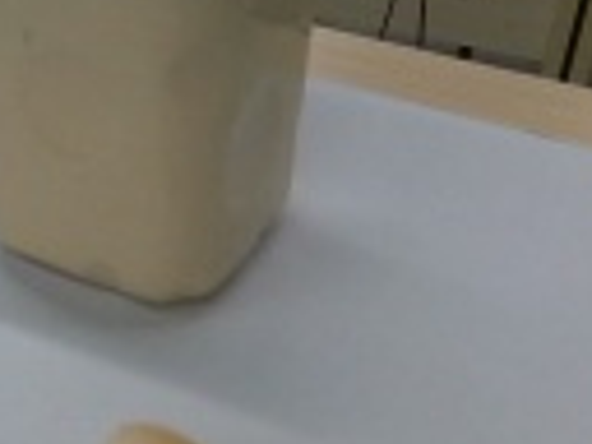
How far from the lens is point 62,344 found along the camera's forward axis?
0.893ft

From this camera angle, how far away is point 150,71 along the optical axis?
0.799 ft

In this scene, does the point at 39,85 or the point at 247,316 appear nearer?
the point at 39,85

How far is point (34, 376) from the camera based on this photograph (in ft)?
0.854

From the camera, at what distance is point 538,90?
19.36 inches

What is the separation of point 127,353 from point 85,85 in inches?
2.92

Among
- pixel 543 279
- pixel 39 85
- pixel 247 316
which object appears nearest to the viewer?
pixel 39 85

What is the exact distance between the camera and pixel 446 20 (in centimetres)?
156.1

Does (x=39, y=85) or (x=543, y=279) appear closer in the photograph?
(x=39, y=85)

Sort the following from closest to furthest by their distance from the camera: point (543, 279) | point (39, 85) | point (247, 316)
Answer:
point (39, 85) < point (247, 316) < point (543, 279)

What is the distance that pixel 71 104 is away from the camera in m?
0.256

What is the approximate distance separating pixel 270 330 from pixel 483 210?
0.101m

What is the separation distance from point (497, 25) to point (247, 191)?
4.330 ft

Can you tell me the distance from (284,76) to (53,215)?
0.076 metres

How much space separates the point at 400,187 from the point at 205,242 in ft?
0.344

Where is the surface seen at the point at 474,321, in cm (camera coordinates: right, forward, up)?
(4.8, 30.4, -2.8)

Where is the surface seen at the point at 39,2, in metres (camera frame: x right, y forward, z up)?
(-0.064, 0.244, 0.055)

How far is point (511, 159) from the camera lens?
1.270 ft

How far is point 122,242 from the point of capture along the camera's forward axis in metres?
0.274

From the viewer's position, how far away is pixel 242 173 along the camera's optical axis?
0.280m

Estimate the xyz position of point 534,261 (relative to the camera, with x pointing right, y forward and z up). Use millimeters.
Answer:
(70, 333, -12)
